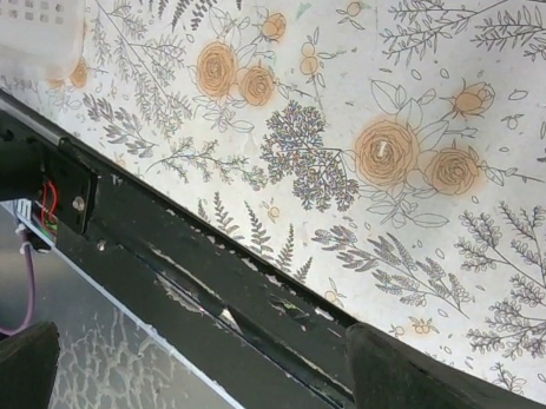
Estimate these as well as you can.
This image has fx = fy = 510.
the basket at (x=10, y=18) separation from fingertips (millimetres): 430
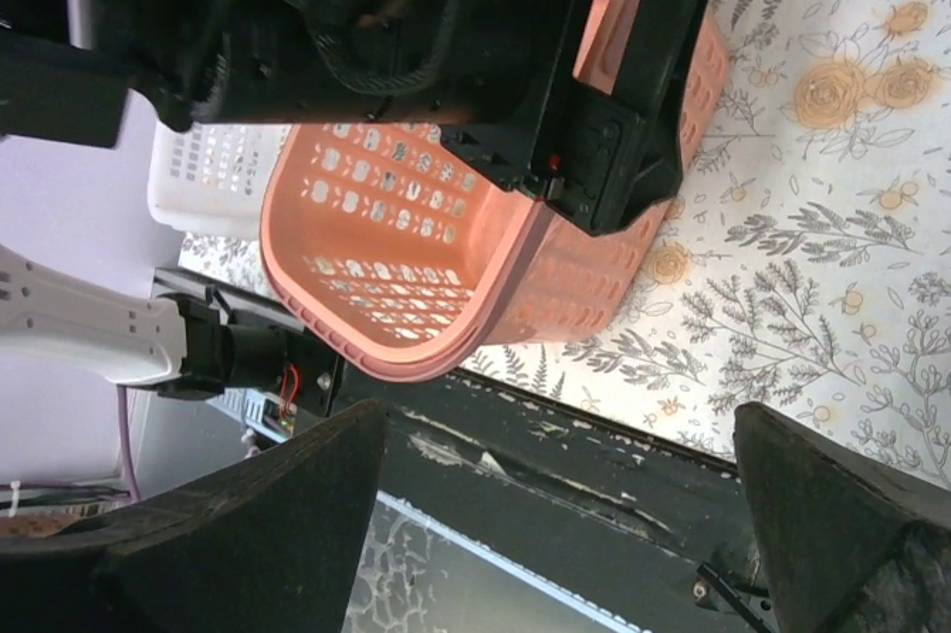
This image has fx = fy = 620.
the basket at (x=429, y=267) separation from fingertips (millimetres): 342
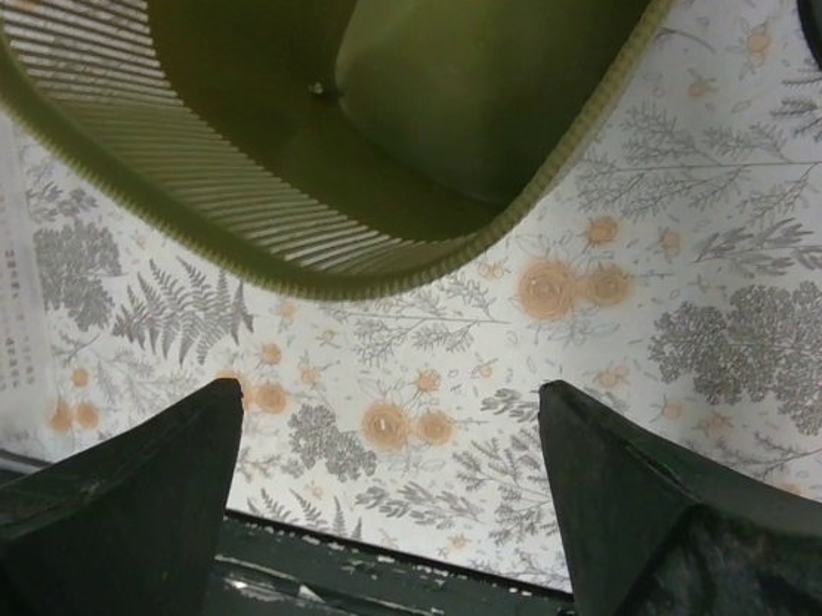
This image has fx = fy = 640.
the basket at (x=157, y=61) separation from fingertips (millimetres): 226
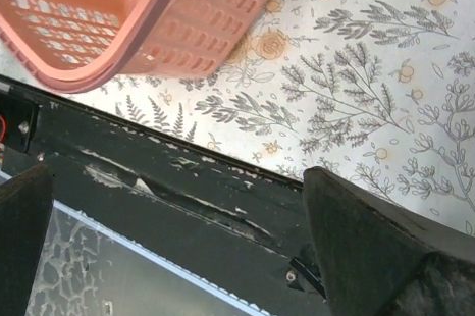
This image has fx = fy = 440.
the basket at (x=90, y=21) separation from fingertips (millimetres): 344
